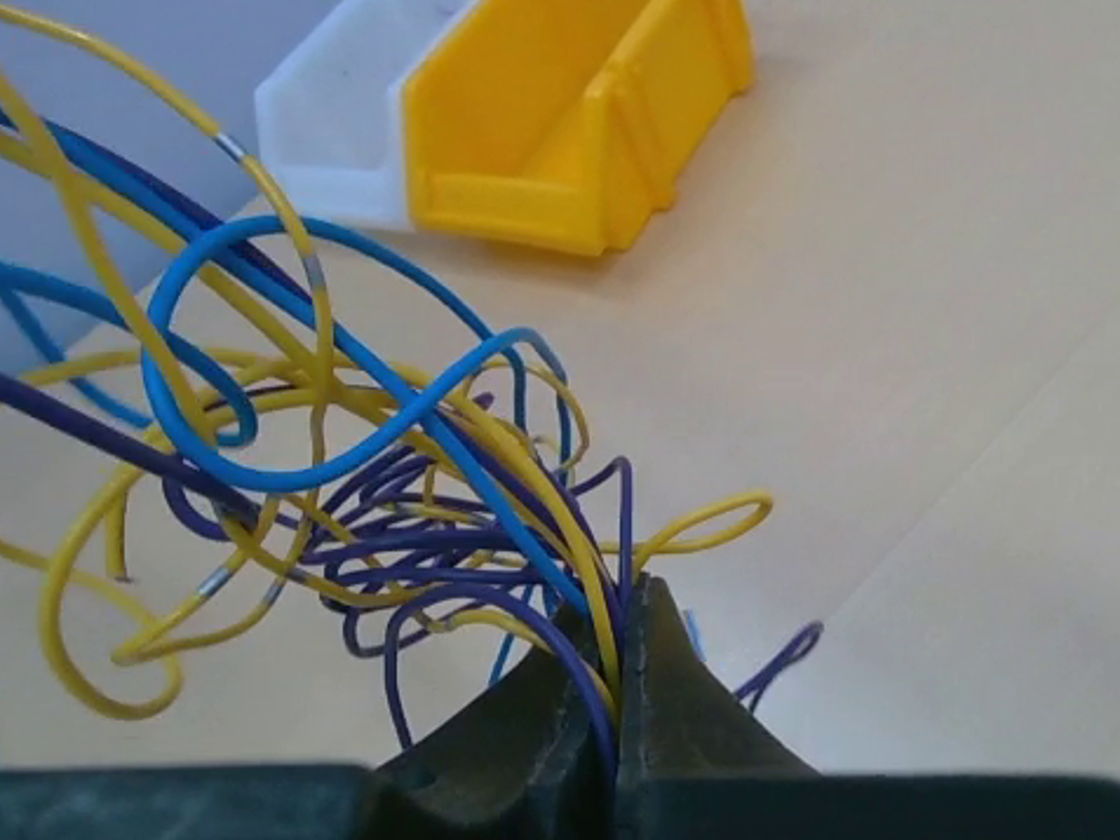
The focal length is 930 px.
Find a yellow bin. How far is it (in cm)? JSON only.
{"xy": [560, 111], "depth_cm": 51.0}
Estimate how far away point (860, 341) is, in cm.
35.8
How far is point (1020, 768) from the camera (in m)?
0.252
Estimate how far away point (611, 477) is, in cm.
36.3
